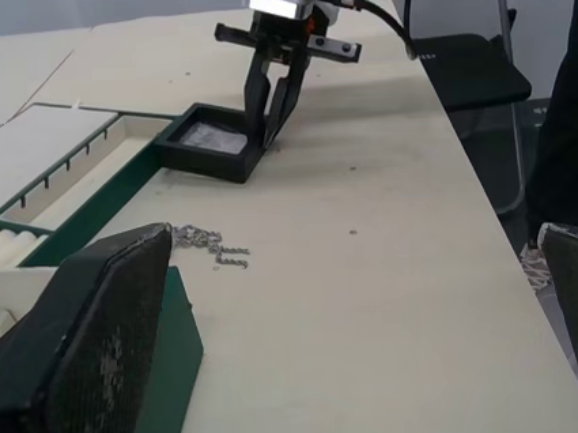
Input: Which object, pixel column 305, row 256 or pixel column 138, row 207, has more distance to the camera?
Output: Pixel column 138, row 207.
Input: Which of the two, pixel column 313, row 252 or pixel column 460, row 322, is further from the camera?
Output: Pixel column 313, row 252.
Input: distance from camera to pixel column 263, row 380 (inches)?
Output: Roughly 9.7 inches.
